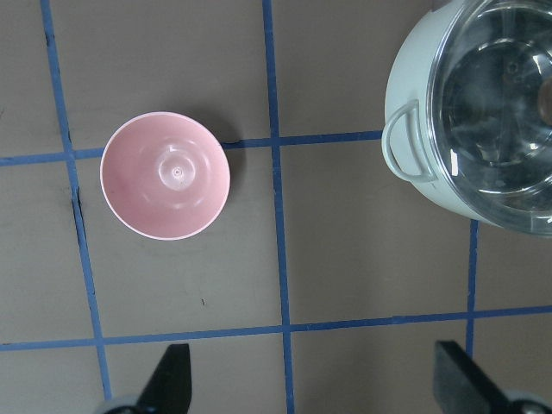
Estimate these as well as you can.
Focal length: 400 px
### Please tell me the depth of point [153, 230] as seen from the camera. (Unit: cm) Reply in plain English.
From the viewpoint of this photo, point [153, 230] is 43.0 centimetres away.

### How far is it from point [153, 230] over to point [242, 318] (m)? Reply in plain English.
Going straight from point [153, 230] to point [242, 318] covers 0.167 metres.

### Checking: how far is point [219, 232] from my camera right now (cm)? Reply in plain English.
From where the picture was taken, point [219, 232] is about 48.6 centimetres away.

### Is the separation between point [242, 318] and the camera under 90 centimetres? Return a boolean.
True

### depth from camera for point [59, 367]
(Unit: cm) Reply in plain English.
In camera coordinates, point [59, 367] has a depth of 51.7 centimetres.

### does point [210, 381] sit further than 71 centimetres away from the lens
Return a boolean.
False

